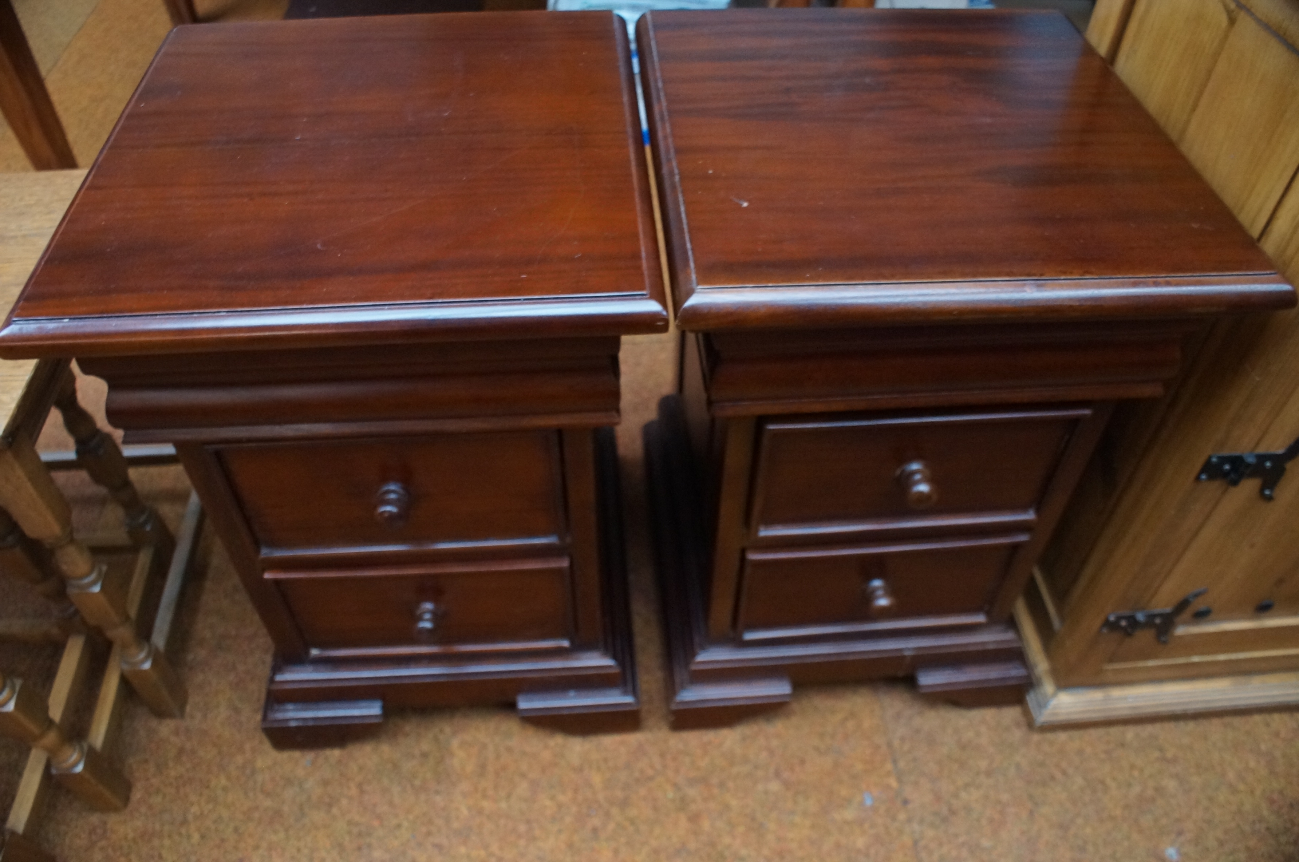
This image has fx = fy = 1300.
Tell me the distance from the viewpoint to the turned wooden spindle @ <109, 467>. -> around 56.9 in
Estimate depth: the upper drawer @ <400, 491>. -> around 44.2 in
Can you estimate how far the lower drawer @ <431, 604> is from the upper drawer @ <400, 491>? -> around 7.0 in
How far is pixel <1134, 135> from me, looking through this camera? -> around 44.0 in
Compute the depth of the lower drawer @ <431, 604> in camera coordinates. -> around 49.5 in
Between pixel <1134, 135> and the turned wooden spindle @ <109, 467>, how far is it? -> around 43.5 in
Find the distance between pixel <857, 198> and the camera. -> around 41.5 in
